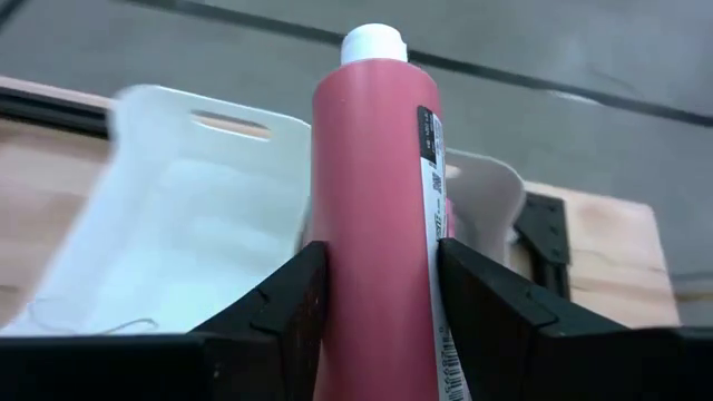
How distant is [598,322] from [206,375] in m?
0.062

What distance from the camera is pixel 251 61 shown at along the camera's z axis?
4.422 feet

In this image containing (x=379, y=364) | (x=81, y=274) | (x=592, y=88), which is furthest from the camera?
(x=592, y=88)

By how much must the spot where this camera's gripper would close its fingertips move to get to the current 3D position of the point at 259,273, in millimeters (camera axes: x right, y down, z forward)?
(-84, 38, 169)

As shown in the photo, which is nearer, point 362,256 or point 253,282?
point 362,256

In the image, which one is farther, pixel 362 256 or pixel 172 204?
pixel 172 204

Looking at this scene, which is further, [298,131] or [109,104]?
[109,104]

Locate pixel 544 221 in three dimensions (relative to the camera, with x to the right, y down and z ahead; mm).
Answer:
(161, 18, 308)

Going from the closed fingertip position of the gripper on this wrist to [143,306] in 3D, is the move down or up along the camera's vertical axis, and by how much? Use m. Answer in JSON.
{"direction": "down", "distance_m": 0.057}

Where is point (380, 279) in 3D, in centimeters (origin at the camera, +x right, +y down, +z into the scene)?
(0.6, 2.0, 9.1)

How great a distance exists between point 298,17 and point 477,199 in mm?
1400

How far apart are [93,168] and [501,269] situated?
0.331 metres

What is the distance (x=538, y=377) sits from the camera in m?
0.058

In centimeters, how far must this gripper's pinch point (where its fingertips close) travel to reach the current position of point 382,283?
1.9

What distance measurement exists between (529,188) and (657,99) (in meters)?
1.668

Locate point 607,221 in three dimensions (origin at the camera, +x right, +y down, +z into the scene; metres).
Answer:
(0.242, 0.020, 0.346)

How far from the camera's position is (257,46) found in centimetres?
138.6

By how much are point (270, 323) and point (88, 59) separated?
5.276ft

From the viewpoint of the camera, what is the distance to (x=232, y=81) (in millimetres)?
1297

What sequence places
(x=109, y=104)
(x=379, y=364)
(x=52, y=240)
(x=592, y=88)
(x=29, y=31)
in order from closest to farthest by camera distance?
(x=379, y=364) → (x=52, y=240) → (x=109, y=104) → (x=29, y=31) → (x=592, y=88)

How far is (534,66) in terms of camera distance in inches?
58.80

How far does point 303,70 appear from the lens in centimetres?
135.7

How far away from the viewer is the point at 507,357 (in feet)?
0.221

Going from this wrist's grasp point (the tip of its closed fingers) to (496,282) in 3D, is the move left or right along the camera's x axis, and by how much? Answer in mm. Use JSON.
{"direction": "right", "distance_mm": 19}

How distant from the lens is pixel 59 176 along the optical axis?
0.954ft

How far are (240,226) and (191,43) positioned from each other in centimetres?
134.0

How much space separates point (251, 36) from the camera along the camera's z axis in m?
1.406
